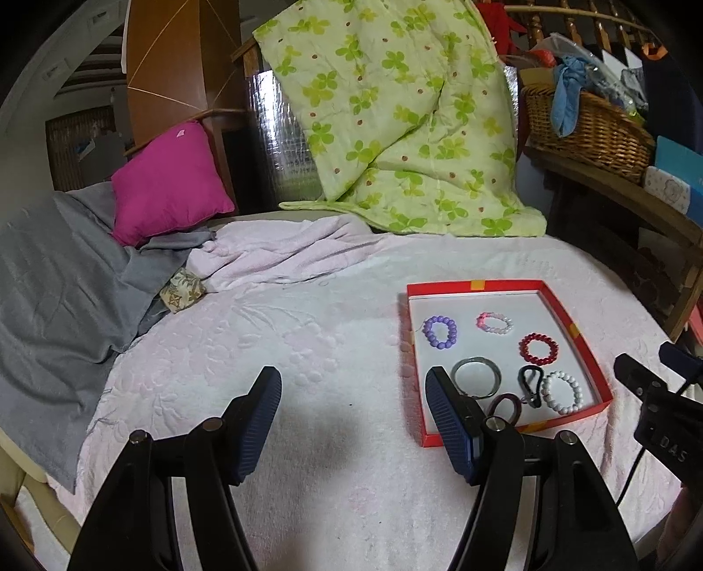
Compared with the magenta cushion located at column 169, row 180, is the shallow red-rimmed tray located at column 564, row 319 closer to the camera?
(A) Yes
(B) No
A
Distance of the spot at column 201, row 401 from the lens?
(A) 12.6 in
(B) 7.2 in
A
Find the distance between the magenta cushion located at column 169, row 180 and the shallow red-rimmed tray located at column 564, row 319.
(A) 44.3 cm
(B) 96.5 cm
B
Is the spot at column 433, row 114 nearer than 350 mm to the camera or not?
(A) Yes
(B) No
B
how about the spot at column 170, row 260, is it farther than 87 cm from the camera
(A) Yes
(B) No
B
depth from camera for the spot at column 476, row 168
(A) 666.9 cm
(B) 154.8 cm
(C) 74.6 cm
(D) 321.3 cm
C
